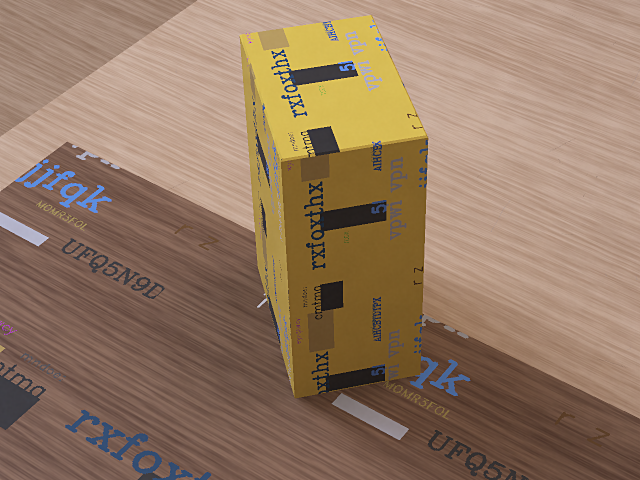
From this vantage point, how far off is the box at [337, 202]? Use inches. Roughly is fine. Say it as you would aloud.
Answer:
twenty-three inches
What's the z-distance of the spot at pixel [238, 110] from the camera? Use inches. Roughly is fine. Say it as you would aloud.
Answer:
thirty-three inches
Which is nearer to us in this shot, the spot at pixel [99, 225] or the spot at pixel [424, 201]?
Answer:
the spot at pixel [424, 201]
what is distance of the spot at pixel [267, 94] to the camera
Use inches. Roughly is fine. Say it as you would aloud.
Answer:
twenty-three inches
